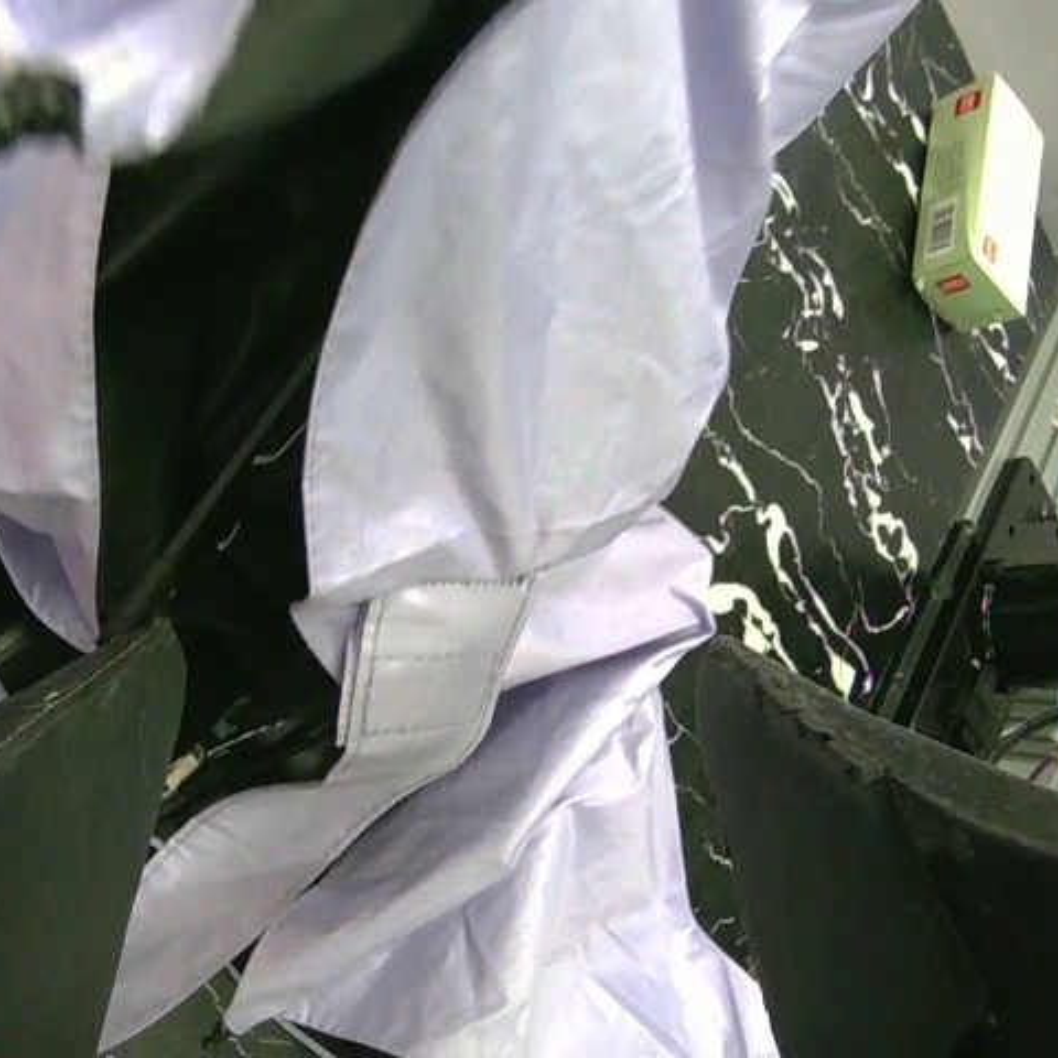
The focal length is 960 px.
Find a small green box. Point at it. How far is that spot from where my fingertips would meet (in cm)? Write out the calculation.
Where the fingertips would meet: at (430, 652), depth ≈ 14.9 cm
Small green box: at (979, 203), depth ≈ 45.1 cm
Forward = object depth - fingertip depth = 45.1 - 14.9 = 30.2 cm
Right of the fingertips ≈ 25.8 cm
Down from the fingertips ≈ -17.8 cm
Straight-line distance = √(forward² + right² + down²) = √(30.2² + 25.8² + (-17.8)²) = 43.5 cm
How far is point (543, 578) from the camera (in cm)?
17.3
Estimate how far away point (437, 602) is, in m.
0.146
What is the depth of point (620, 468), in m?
0.148
